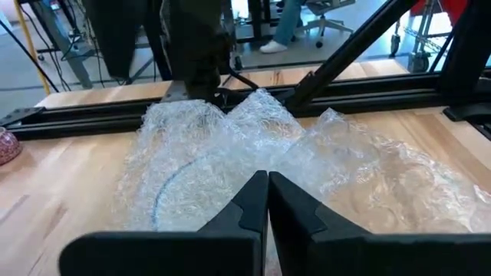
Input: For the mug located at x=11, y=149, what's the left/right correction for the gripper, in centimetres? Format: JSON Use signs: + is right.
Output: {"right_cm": -36.7}
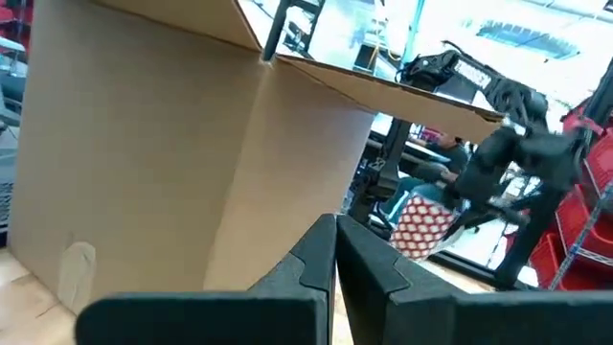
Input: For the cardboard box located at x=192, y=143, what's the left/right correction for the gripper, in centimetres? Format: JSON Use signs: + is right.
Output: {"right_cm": -9.6}
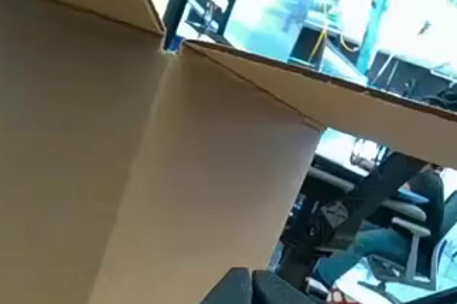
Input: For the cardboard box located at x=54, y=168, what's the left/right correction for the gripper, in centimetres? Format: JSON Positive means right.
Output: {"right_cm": -8.9}
